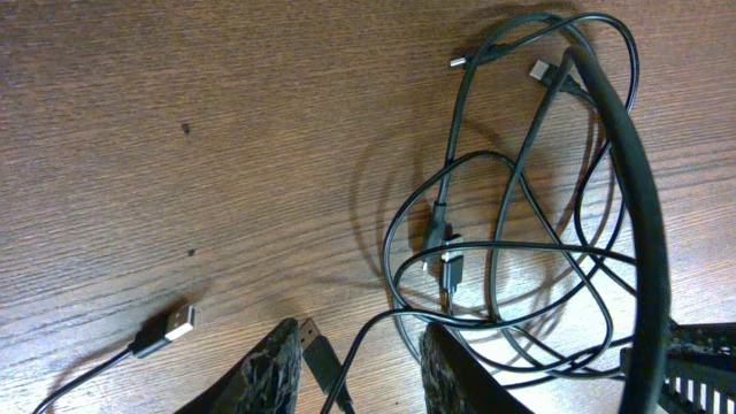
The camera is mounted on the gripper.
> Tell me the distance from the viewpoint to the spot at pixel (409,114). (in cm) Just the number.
18.3
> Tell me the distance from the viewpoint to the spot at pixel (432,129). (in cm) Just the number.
18.8
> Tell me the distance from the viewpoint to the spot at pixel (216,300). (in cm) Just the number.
18.5
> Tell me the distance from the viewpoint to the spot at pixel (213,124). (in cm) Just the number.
16.1
